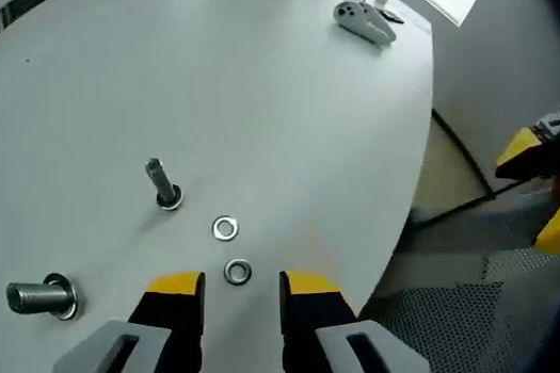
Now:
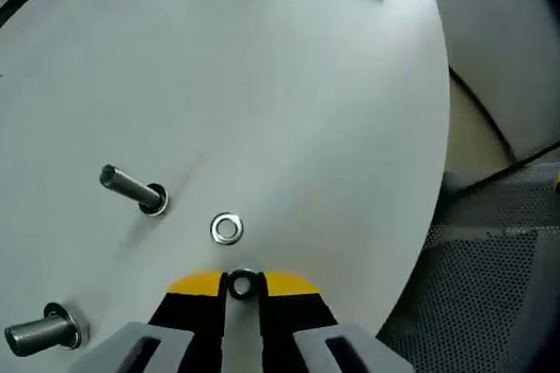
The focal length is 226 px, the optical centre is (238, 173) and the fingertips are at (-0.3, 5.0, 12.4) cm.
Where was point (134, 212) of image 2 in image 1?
[151, 203]
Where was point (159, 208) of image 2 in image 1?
[173, 203]
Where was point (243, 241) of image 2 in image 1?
[238, 239]
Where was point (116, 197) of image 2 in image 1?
[141, 186]
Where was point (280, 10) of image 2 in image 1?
[289, 56]
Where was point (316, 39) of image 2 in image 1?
[315, 87]
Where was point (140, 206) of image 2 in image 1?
[157, 198]
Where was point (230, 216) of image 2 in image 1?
[229, 219]
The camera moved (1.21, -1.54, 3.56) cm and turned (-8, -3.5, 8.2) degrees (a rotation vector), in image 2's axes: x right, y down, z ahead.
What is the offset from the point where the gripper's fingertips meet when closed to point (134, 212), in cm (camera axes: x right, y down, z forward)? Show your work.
In image 1: (151, 203)
Lens distortion: small
Corrected for the turn = (151, 203) rotated by (8, 3.5, -8.2) degrees = (170, 182)
Parallax in x = 170 − 134 = 36 px
Pixels from centre = 170 − 238 = -68 px
Depth = (focal length × move right − pixels from centre × move ahead) ÷ parallax = (226 × 1.21 − (-68) × 3.56) ÷ 36 = (273.46 − (-242.08)) ÷ 36 = 515.54 ÷ 36 = 14.3 cm
Right of the camera ≈ -7.1 cm
Down from the camera ≈ 2.7 cm
From the fingertips = (right, down, depth) − fingertips = (-7.1, 2.7, 14.3) − (-0.3, 5.0, 12.4) = (-6.8, -2.3, 1.9) cm
Would closing now pinch that exact spot? no
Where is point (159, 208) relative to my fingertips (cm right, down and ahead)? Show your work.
In image 1: (173, 203)
Lens distortion: small
Corrected for the turn = (173, 203) rotated by (8, 3.5, -8.2) degrees = (191, 179)
Parallax in x = 191 − 159 = 32 px
Pixels from centre = 191 − 238 = -47 px
Depth = (focal length × move right − pixels from centre × move ahead) ÷ parallax = (226 × 1.21 − (-47) × 3.56) ÷ 32 = (273.46 − (-167.32)) ÷ 32 = 440.78 ÷ 32 = 13.8 cm
Right of the camera ≈ -5.1 cm
Down from the camera ≈ 2.2 cm
From the fingertips = (right, down, depth) − fingertips = (-5.1, 2.2, 13.8) − (-0.3, 5.0, 12.4) = (-4.8, -2.8, 1.4) cm
Would closing now pinch that exact spot? no
